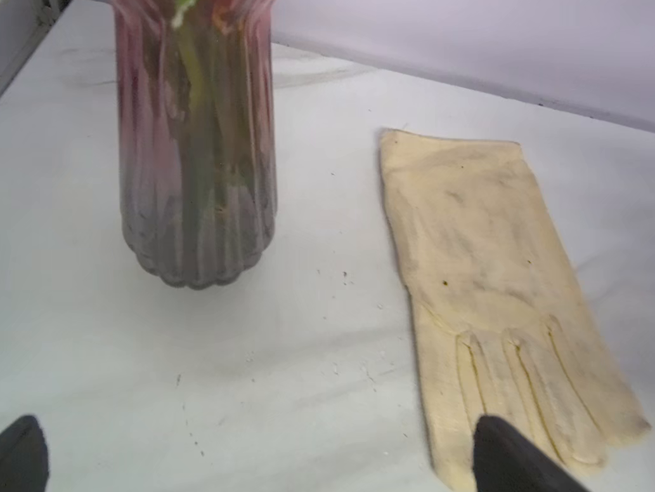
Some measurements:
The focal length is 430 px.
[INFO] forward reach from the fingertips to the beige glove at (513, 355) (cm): 14
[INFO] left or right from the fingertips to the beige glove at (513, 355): right
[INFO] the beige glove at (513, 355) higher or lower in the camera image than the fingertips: higher
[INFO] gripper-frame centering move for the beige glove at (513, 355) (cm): right 16, down 12
